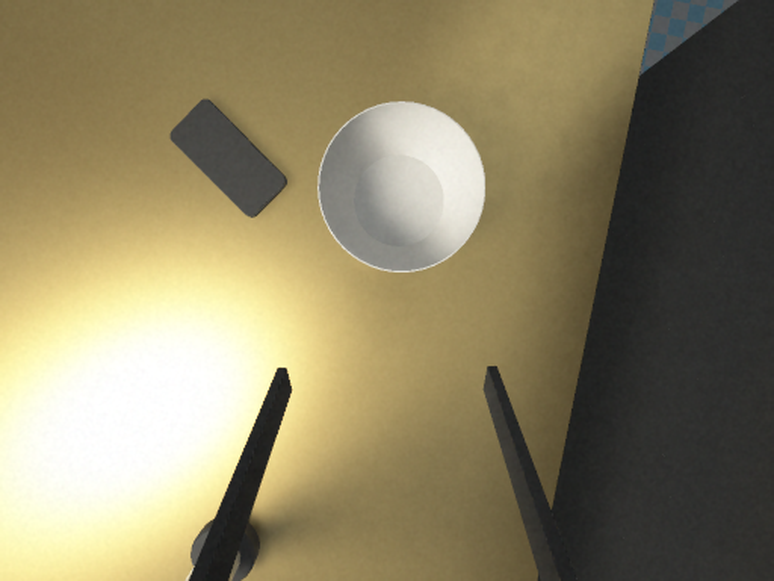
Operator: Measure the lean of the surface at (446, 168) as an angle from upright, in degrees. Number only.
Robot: 38
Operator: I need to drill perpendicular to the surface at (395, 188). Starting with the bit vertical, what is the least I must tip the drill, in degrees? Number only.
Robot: 0
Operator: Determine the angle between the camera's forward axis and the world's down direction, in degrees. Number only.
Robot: 4
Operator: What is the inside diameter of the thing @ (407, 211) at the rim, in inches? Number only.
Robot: 7.4
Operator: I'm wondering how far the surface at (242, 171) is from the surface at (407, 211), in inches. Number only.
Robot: 8.9
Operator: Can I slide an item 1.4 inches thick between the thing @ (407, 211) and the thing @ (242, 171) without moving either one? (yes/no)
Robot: Yes.
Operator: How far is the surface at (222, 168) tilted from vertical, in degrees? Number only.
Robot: 90
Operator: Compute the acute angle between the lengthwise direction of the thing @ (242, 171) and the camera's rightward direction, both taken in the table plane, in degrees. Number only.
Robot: 45
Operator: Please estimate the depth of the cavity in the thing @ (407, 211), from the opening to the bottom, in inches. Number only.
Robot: 2.7
